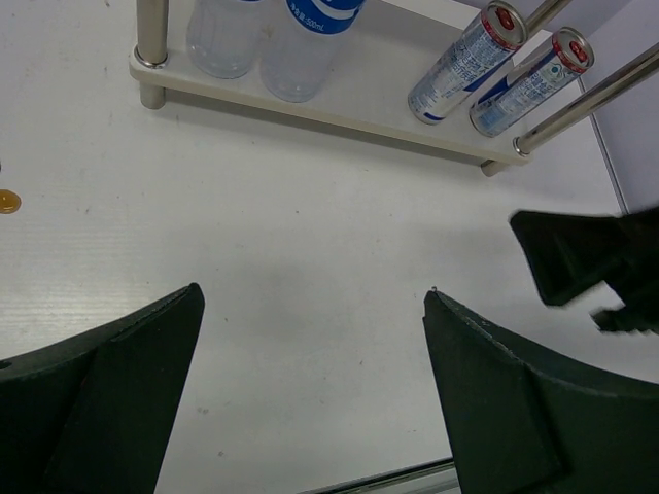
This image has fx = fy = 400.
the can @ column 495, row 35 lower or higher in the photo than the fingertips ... higher
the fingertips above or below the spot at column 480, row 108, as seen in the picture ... below
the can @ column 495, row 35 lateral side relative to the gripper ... right
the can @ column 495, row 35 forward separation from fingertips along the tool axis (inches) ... 12.2
